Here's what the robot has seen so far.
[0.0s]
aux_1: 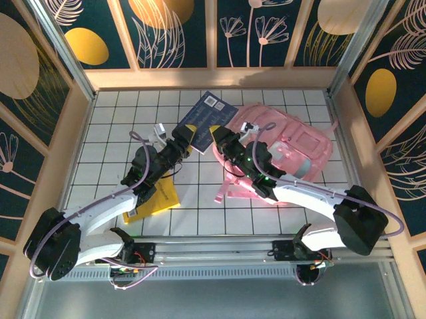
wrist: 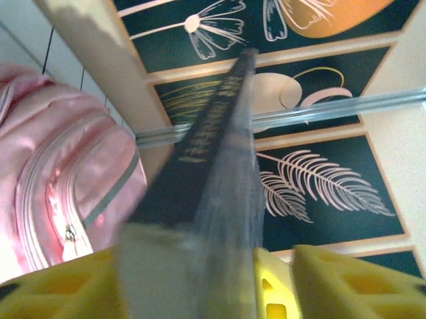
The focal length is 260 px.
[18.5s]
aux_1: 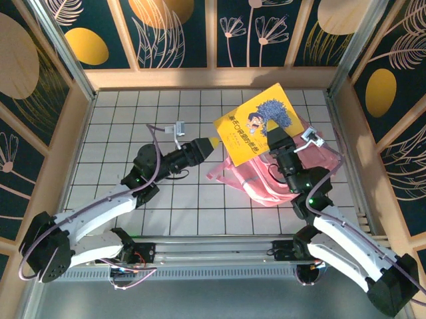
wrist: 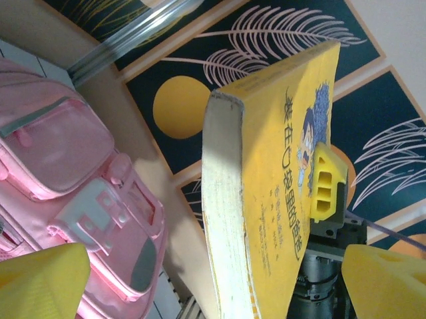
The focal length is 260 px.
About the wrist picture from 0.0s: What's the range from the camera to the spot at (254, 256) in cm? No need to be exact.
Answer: 14 cm
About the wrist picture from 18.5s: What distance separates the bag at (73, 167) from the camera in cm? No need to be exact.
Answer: 35 cm
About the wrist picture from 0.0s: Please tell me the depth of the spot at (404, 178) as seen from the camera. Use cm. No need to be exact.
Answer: 76 cm
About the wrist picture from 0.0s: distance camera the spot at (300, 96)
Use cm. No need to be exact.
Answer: 80 cm
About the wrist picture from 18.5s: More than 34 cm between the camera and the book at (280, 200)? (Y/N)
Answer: N
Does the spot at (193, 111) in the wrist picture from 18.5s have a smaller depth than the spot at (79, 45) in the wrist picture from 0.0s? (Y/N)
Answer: N
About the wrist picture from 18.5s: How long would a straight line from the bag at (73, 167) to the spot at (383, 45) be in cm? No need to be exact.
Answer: 73 cm
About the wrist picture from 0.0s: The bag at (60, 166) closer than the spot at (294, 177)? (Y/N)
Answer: Y
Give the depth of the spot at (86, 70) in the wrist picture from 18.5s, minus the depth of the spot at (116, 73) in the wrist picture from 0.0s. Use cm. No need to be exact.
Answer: 14 cm
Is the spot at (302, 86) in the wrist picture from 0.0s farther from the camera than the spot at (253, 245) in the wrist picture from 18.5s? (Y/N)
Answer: Y
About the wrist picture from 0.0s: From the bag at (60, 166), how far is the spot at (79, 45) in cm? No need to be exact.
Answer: 37 cm
